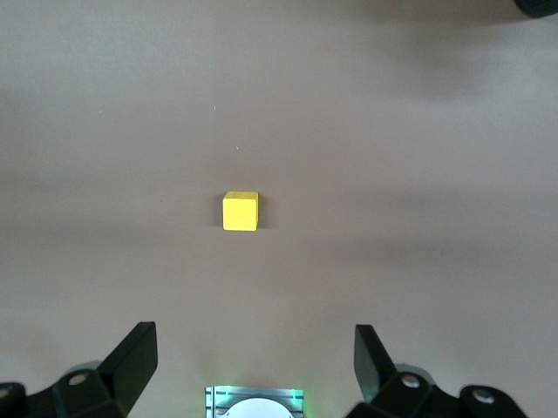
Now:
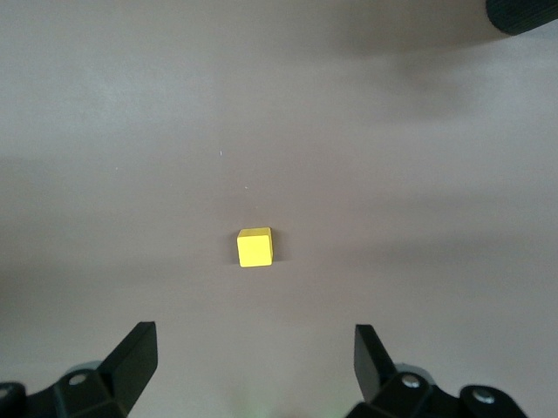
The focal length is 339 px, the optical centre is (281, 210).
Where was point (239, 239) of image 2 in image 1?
[225, 200]
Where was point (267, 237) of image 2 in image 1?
[254, 202]
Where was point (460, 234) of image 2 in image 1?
[448, 220]
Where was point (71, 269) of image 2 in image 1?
[44, 215]
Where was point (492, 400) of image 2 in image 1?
on the gripper
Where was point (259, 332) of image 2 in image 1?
[235, 298]
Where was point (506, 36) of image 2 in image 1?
[527, 18]
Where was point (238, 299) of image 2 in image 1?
[217, 262]
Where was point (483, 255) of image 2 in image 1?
[467, 243]
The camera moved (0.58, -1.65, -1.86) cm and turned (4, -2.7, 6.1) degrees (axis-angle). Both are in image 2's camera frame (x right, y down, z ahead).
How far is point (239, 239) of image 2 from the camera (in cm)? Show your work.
Same point in image 1: (225, 200)
Lens distortion: small
Corrected for the turn = (225, 200) rotated by (-4, 2.7, -6.1) degrees = (242, 229)
Shift in y = 229 − 239 = -10 px
Pixels from centre = 229 − 210 = 19 px
Depth = (focal length × move down − pixels from centre × move ahead) ÷ shift = (339 × (-1.65) − 19 × (-1.86)) ÷ (-10) = (-559.35 − (-35.34)) ÷ (-10) = -524.01 ÷ (-10) = 52.4 cm
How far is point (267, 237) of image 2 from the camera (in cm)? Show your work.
Same point in image 1: (254, 202)
Lens distortion: small
Corrected for the turn = (254, 202) rotated by (-4, 2.7, -6.1) degrees = (271, 228)
Shift in y = 228 − 237 = -9 px, too small to triangulate
Depth ≈ 51.2 cm
